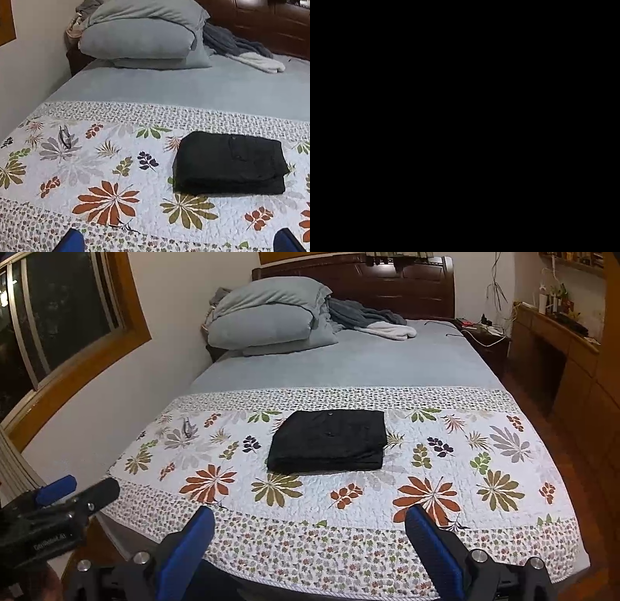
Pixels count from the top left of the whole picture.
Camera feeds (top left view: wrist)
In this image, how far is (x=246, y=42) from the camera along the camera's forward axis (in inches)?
62.12

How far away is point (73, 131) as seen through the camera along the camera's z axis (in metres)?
0.891

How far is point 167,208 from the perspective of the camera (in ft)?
1.877

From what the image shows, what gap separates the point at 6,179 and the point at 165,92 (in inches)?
32.49

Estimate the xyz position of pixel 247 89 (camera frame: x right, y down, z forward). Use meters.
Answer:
(0.492, -0.207, 1.177)

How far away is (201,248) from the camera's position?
464 mm

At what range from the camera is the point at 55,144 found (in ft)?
2.670

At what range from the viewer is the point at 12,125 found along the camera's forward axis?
1.516m

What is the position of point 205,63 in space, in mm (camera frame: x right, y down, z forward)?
(310, -406, 1422)

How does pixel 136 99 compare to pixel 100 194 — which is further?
pixel 136 99

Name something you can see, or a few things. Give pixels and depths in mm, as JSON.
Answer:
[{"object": "floral quilt", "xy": [109, 180], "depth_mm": 664}, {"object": "pants", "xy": [230, 163], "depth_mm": 621}]

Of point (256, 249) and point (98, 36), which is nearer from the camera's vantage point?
point (256, 249)

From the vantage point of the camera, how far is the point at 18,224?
1.692 feet

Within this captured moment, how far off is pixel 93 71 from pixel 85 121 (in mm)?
625

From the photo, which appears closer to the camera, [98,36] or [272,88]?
[272,88]

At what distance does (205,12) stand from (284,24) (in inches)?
32.90

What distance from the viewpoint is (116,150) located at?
2.593 ft

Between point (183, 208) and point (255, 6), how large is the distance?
6.352ft
